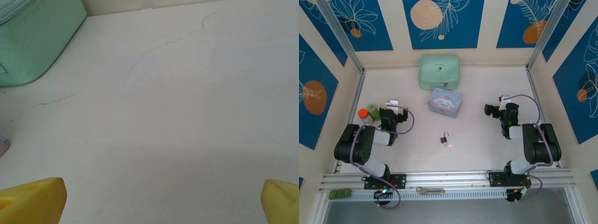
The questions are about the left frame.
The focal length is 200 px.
Q1. Relative to my fingertips, how far to the side is the case @ (35, 38)? (Unit: centimeters)
A1. left 17.5

Q2. Tell me the along-axis distance from the gripper's tips to the case @ (35, 38). (Unit: centimeters)
A2. 21.8

